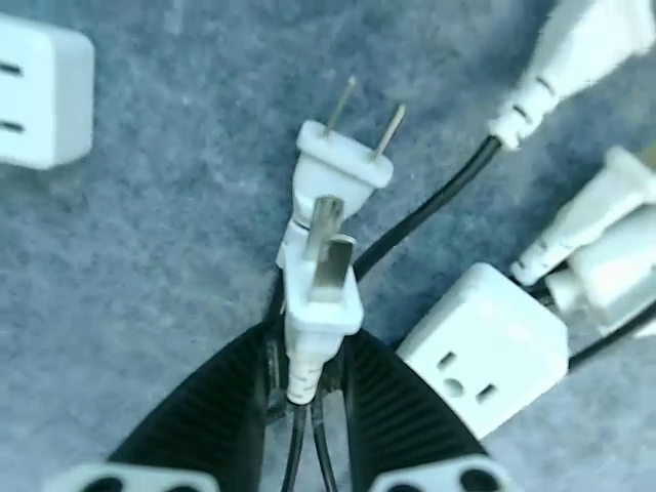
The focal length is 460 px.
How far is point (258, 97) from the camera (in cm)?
11.4
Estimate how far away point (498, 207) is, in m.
0.125
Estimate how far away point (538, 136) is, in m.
0.118
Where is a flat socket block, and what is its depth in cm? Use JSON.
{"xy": [41, 92], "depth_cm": 9.6}
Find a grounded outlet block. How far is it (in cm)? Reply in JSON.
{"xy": [482, 350], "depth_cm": 11.3}
